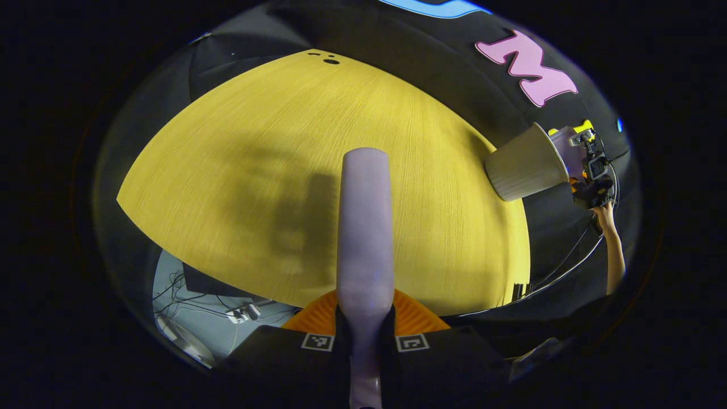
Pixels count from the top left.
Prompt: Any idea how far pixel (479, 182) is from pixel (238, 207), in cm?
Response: Approximately 48.1 cm

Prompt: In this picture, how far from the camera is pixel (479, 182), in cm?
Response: Approximately 38.3 cm

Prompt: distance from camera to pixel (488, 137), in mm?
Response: Approximately 559 mm

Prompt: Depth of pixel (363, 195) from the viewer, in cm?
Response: Approximately 12.1 cm

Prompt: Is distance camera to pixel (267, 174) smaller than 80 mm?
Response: No

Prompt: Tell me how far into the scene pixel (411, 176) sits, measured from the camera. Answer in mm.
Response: Approximately 275 mm

